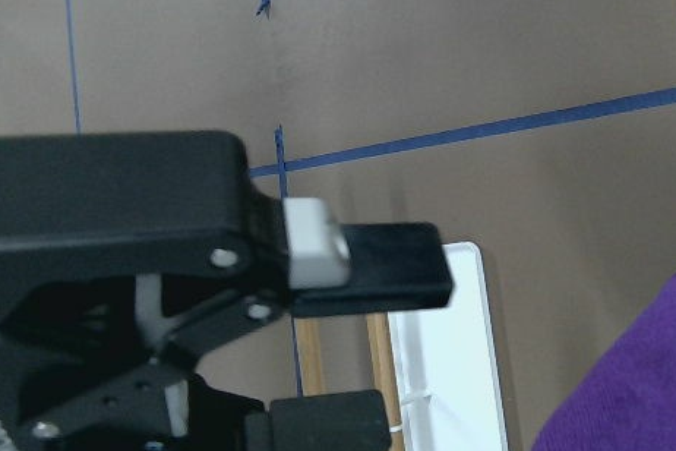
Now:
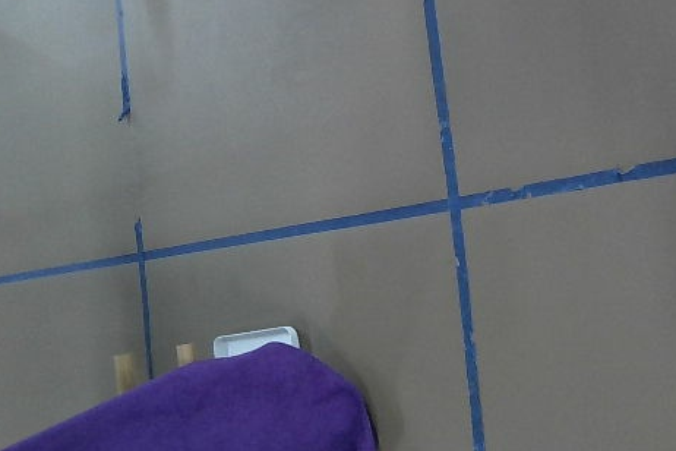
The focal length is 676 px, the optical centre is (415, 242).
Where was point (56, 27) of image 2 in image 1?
out of view
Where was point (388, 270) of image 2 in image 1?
[607, 173]
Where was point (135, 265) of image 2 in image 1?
[274, 178]
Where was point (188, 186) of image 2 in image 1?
[341, 86]
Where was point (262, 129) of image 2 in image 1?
[440, 13]
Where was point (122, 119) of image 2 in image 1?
[260, 13]
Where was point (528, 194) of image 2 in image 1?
out of view
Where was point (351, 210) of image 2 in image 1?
[559, 103]
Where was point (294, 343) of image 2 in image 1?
[477, 260]
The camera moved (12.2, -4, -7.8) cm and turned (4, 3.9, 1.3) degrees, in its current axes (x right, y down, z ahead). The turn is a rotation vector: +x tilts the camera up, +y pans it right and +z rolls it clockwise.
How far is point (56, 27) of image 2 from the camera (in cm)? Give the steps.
In image 1: out of view, so can't triangulate
Depth by eye ≈ 83.2 cm
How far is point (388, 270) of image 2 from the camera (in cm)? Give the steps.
In image 1: (607, 173)
Lens distortion: small
Corrected for the turn = (607, 173) rotated by (-4, -3.9, -1.3) degrees = (556, 217)
Shift in x = 556 - 388 = 168 px
Pixels from centre = 556 - 415 = 141 px
Depth = (focal length · move right - pixels from centre · move ahead) / shift = (676 · 12.2 - 141 · (-7.8)) / 168 = (8247.2 - (-1099.8)) / 168 = 9347 / 168 = 55.6 cm
